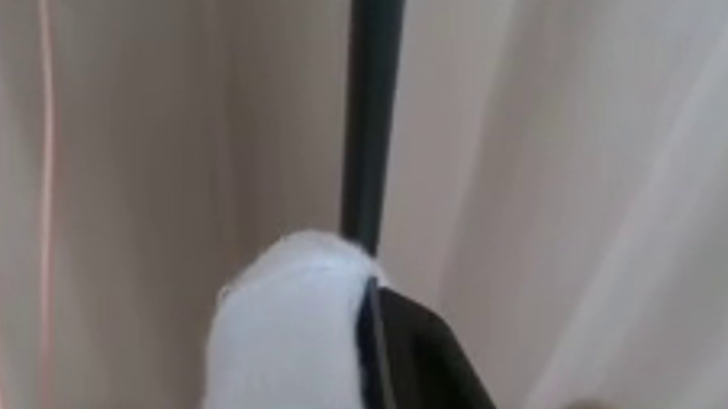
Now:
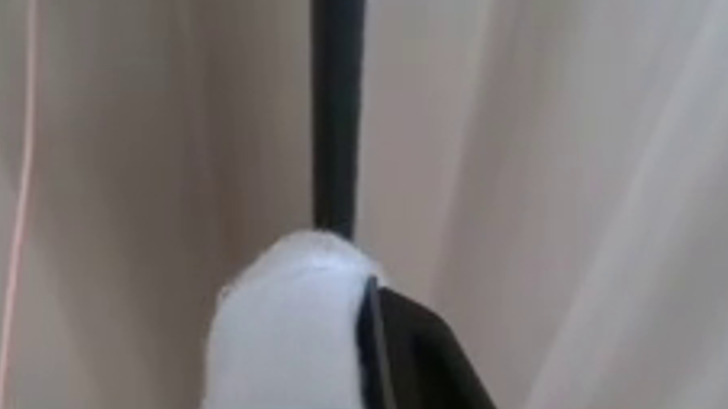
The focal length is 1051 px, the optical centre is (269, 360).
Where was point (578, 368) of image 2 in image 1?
[592, 349]
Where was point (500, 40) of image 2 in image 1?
[529, 11]
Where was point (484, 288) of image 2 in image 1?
[501, 265]
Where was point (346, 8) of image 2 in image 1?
out of view
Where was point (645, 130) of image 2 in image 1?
[673, 107]
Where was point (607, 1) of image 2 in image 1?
out of view
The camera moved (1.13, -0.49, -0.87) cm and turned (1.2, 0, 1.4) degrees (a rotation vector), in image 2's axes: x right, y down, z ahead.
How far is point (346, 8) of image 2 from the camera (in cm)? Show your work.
Same point in image 1: out of view, so can't triangulate
Depth by eye ≈ 38.0 cm
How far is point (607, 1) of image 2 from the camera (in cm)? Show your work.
Same point in image 1: out of view, so can't triangulate
Depth by eye ≈ 69.8 cm
